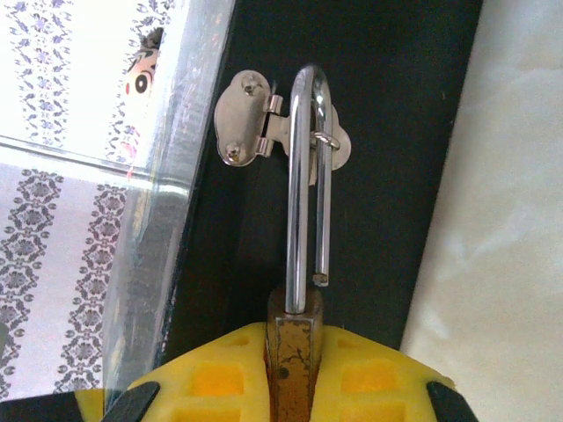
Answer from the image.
How far does the camera sit from the spot at pixel (296, 374)?
~0.075 m
Hey, which is nearer the camera, the small brass-gold padlock at (295, 338) or the spot at pixel (441, 219)?
the small brass-gold padlock at (295, 338)
How far is the thin silvery shackle at (301, 176) from me, looking through this camera?
~0.079 m
Check whether the distance from the camera to the spot at pixel (20, 265) is below 1 m. Reply YES or NO.
YES
what is distance of the spot at pixel (381, 280) to the camera
~0.119 m
Out of the spot at pixel (265, 245) and the spot at pixel (304, 358), which is closer in?
the spot at pixel (304, 358)
What's the camera depth reading for the silvery metal hasp at (251, 127)?
~0.090 m
